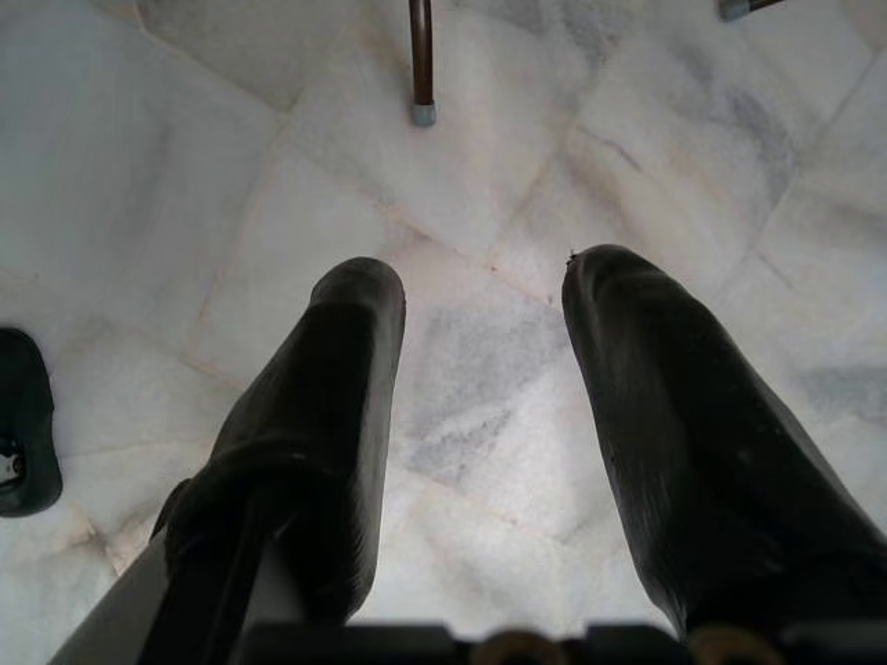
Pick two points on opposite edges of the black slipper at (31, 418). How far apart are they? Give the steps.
Physical span ≈ 18.8 cm
Edge pixels: (31, 340), (31, 513)
Apparent span = 513 - 340 = 173 px
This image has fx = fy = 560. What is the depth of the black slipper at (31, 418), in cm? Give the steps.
Depth = focal length × physical span / apparent span = 560 × 18.8 / 173 = 60.9 cm
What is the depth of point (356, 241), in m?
0.64
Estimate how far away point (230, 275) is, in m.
0.62
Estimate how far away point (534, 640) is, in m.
0.06
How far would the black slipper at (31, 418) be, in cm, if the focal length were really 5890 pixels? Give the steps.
Depth = focal length × physical span / apparent span = 5890 × 18.8 / 173 = 640.1 cm
